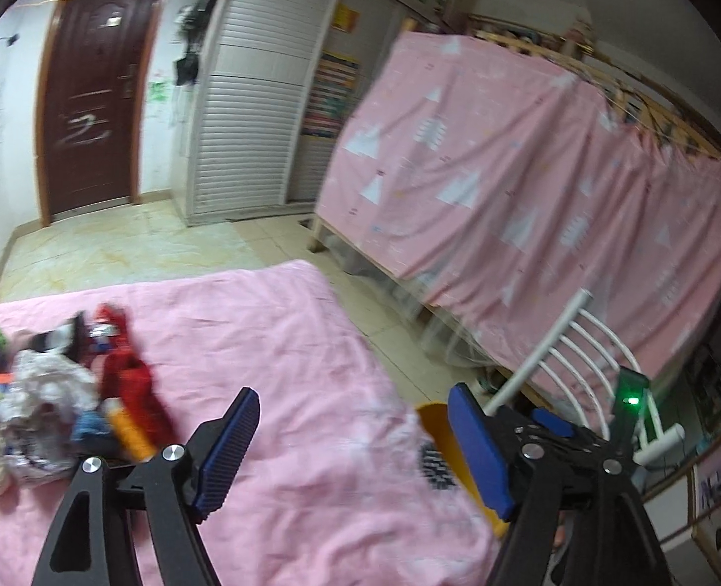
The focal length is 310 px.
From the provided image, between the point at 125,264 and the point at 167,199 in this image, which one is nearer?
the point at 125,264

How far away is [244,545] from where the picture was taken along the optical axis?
13.4 cm

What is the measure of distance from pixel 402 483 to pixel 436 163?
1.396m

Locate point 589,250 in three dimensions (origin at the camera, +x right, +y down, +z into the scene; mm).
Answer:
(943, -193, 990)

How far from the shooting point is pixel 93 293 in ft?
0.820

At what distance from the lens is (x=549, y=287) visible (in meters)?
1.141

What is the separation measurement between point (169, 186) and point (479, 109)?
2.276 meters

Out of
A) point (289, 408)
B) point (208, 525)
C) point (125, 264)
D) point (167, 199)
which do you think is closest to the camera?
point (208, 525)

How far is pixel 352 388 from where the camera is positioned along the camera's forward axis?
0.268m

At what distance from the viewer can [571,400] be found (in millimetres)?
468

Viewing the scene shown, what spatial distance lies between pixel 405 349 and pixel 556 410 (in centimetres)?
77.7

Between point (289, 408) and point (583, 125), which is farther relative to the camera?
point (583, 125)

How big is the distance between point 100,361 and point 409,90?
167.1 centimetres

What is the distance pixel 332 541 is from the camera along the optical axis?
0.512 ft

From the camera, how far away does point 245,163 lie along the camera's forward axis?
72.10 inches

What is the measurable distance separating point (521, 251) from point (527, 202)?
0.712 ft

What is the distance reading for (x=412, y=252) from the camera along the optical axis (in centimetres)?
143.6

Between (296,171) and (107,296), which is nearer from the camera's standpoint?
(107,296)

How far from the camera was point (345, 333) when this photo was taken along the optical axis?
0.317 metres

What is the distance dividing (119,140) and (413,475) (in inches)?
101.64

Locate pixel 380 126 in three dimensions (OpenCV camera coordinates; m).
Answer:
(0.113, -0.887, 1.451)

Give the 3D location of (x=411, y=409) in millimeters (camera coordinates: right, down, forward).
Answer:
(50, 112, 280)

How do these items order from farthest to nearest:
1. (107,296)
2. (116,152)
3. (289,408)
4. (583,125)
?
(116,152) > (583,125) > (107,296) > (289,408)
